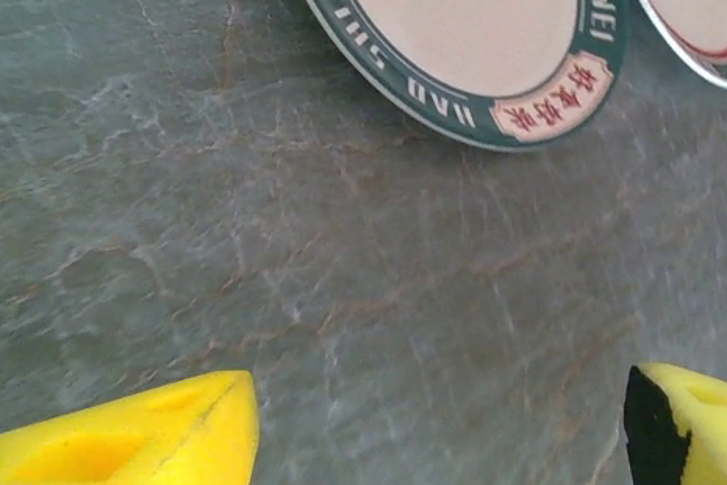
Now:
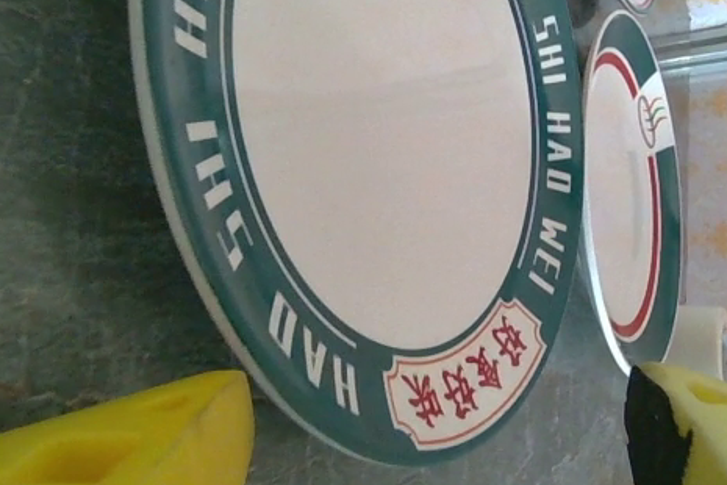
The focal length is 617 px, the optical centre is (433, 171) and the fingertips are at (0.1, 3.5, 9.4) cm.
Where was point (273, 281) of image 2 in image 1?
[405, 72]
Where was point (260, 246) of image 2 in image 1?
[391, 57]
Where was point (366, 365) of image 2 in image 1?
[476, 106]
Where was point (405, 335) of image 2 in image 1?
[501, 89]
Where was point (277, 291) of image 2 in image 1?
[409, 76]
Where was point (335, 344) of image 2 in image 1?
[453, 99]
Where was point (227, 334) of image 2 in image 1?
[392, 99]
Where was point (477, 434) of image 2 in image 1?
[565, 132]
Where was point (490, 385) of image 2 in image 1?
[571, 106]
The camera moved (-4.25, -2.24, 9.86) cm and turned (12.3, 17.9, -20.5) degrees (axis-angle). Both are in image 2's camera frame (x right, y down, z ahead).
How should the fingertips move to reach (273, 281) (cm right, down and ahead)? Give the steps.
Match in image 1: (405, 72)
Lens distortion: small
With the camera's turn undone = (405, 72) rotated by (-12.3, -17.9, 20.5) degrees = (223, 162)
Disparity in y = 162 - 281 = -119 px
Pixels from centre = 162 - 171 = -9 px
Depth = (focal length · move down - pixels from centre · move ahead) / disparity = (617 · (-2.24) - (-9) · 9.86) / (-119) = (-1382.08 - (-88.74)) / (-119) = -1293.34 / (-119) = 10.9 cm
Right of the camera = (x - centre x) · depth / focal length = (273 - 433) · 10.9 / 617 = -2.8 cm
Down from the camera = (y - centre y) · depth / focal length = (281 - 171) · 10.9 / 617 = 1.9 cm
Offset = (right, down, depth) - fingertips = (-2.8, 1.9, 10.9) - (0.1, 3.5, 9.4) = (-2.9, -1.6, 1.5) cm
Between the fingers? no
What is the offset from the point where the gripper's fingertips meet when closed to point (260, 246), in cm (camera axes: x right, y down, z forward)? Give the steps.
Match in image 1: (391, 57)
Lens distortion: small
With the camera's turn undone = (391, 57) rotated by (-12.3, -17.9, 20.5) degrees = (215, 143)
Disparity in y = 143 - 246 = -103 px
Pixels from centre = 143 - 171 = -28 px
Depth = (focal length · move down - pixels from centre · move ahead) / disparity = (617 · (-2.24) - (-28) · 9.86) / (-103) = (-1382.08 - (-276.08)) / (-103) = -1106 / (-103) = 10.7 cm
Right of the camera = (x - centre x) · depth / focal length = (260 - 433) · 10.7 / 617 = -3.0 cm
Down from the camera = (y - centre y) · depth / focal length = (246 - 171) · 10.7 / 617 = 1.3 cm
Offset = (right, down, depth) - fingertips = (-3.0, 1.3, 10.7) - (0.1, 3.5, 9.4) = (-3.1, -2.2, 1.3) cm
Between the fingers? no
